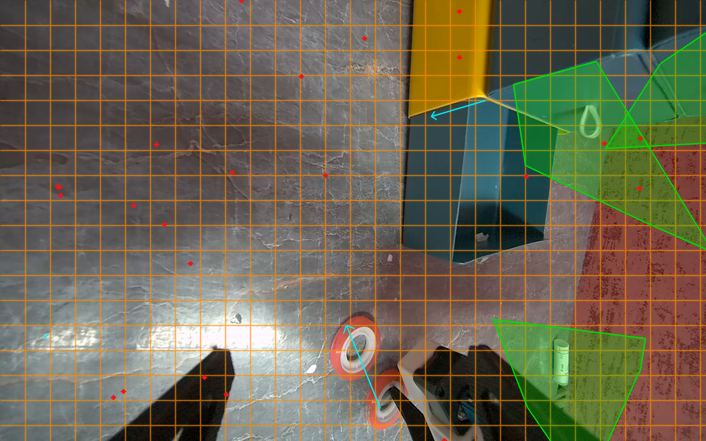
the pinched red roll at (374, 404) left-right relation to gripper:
right
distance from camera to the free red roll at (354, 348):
23.3 cm
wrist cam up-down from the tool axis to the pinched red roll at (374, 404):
down: 17.7 cm
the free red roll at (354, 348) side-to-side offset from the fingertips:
right: 0.4 cm
